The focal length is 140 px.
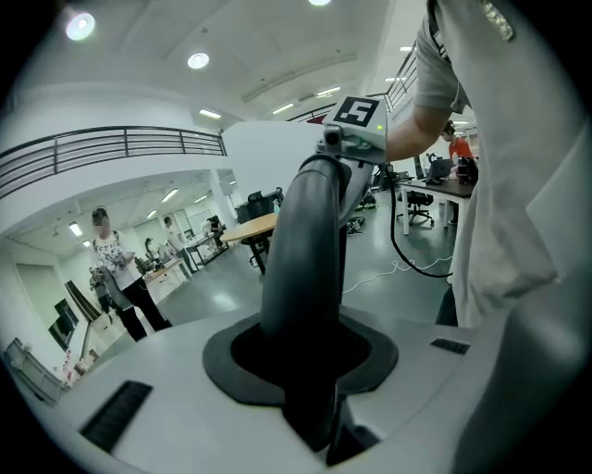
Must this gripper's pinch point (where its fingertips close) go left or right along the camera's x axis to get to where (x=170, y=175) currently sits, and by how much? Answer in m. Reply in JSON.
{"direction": "left", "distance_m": 3.132}

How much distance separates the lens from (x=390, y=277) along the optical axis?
1.21 m

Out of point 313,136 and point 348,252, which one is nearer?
point 348,252

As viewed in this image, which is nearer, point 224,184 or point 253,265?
point 253,265

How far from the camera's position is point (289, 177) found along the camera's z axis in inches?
151.05

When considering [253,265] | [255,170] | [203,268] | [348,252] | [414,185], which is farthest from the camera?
[255,170]

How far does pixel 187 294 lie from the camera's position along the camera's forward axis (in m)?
2.01

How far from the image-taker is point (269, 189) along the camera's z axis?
4.07 metres

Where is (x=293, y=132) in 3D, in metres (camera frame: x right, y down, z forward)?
(-0.073, -2.857, 3.418)

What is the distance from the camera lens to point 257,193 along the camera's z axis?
8.314ft

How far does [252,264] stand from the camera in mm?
2443

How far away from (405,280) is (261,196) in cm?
249.8

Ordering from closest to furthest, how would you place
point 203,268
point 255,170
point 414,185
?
point 414,185 → point 203,268 → point 255,170

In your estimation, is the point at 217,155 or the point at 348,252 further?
the point at 217,155

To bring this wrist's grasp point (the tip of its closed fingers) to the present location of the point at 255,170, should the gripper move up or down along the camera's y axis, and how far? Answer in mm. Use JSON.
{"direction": "up", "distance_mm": 2015}

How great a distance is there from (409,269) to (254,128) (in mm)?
4961

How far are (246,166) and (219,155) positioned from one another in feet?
3.70

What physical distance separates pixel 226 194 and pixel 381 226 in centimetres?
376.0

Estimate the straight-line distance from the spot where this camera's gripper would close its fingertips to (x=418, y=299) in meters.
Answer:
1.34

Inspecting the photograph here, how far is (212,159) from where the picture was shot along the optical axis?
11.967 ft

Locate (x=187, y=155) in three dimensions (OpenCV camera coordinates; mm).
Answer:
(-2922, -2109, 2890)

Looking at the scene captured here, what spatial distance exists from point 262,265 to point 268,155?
331.2cm

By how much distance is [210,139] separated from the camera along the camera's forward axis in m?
3.81

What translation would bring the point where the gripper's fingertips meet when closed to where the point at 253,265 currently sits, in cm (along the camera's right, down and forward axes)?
(-76.6, 49.8, 229.9)

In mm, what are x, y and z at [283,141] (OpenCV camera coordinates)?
(-364, -2661, 3541)

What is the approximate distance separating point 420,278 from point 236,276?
2502 mm

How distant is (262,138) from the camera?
3.63 m
